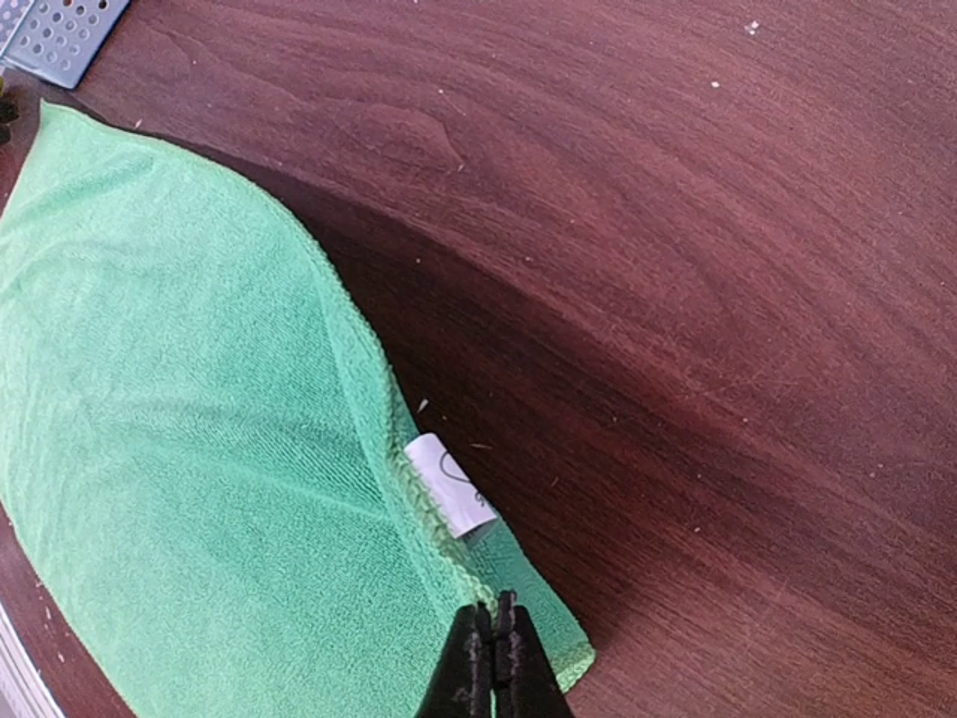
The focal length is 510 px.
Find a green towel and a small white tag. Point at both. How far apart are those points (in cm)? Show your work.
Green towel: pixel (231, 527), depth ≈ 18.4 cm
Small white tag: pixel (467, 509), depth ≈ 11.5 cm
Offset across the image ≈ 10.7 cm
Depth offset = 18.4 − 11.5 = 6.9 cm
Total distance = √(offset across the image² + depth offset²) = √(10.7² + 6.9²) = 12.7 cm
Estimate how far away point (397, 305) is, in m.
0.17
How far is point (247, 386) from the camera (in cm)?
18.6
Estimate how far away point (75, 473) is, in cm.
22.1
